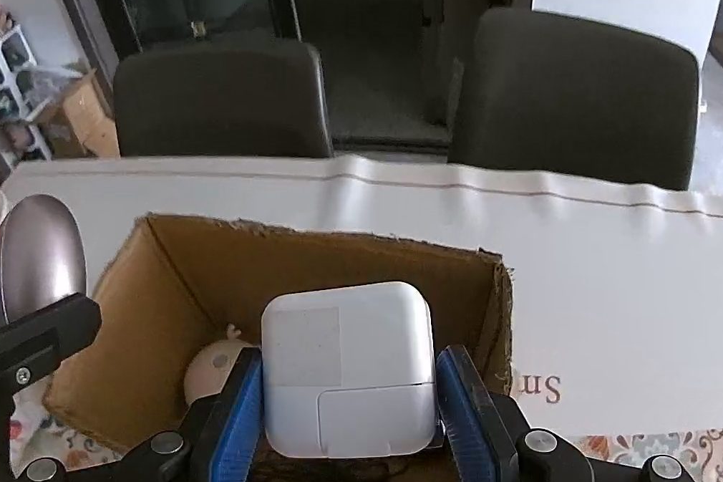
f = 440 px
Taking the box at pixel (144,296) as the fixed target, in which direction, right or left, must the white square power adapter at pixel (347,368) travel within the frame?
Left

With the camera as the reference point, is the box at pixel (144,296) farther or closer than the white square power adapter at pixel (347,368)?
Farther

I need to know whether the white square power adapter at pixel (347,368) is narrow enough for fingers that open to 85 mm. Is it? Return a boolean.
True

